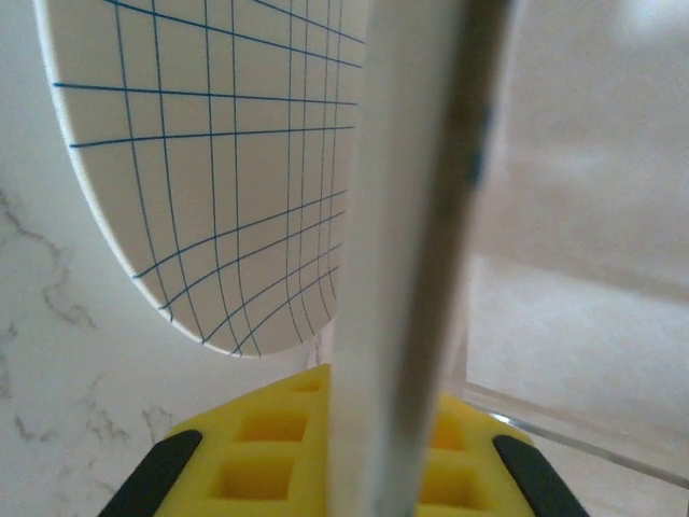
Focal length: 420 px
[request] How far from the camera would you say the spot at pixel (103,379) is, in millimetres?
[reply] 126
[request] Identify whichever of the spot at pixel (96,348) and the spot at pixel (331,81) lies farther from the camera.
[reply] spot at pixel (331,81)
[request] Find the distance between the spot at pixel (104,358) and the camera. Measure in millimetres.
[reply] 125
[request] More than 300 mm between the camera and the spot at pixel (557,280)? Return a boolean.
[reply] true
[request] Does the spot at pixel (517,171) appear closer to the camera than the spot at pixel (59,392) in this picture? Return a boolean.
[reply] false
